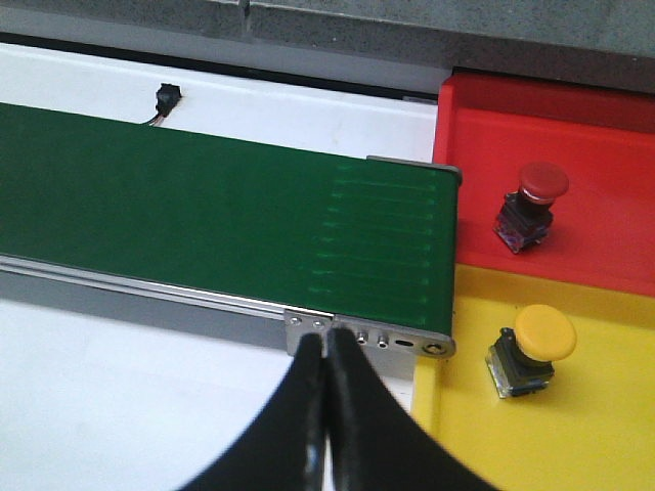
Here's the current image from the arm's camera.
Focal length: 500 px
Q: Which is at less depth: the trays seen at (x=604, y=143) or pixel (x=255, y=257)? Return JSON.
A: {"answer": "pixel (x=255, y=257)"}
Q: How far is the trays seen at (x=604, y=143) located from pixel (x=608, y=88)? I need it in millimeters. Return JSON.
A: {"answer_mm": 56}
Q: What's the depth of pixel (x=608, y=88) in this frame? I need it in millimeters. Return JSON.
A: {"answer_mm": 517}
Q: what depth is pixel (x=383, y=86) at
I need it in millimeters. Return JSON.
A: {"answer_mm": 574}
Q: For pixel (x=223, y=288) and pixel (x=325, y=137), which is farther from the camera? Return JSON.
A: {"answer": "pixel (x=325, y=137)"}
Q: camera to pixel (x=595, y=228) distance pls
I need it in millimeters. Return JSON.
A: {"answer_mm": 461}
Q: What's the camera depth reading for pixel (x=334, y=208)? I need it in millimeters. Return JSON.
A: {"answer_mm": 384}
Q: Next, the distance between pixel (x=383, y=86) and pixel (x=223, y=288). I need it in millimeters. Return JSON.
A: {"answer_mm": 339}
